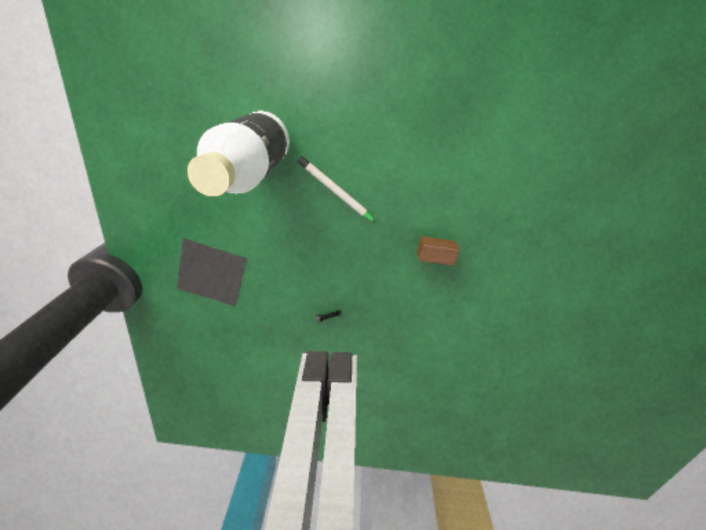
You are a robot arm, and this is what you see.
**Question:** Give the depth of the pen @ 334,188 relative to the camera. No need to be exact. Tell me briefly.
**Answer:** 392 mm, roughly.

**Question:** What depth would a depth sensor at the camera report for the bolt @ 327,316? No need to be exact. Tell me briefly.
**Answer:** 486 mm from the camera.

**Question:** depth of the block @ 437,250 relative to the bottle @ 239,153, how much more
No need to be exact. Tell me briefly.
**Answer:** It's 145 mm farther away.

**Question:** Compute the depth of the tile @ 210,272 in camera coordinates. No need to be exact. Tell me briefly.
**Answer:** About 466 mm.

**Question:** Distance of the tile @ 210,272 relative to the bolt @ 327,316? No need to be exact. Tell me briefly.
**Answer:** It's about 173 mm.

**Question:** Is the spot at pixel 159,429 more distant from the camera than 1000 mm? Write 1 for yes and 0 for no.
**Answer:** 0

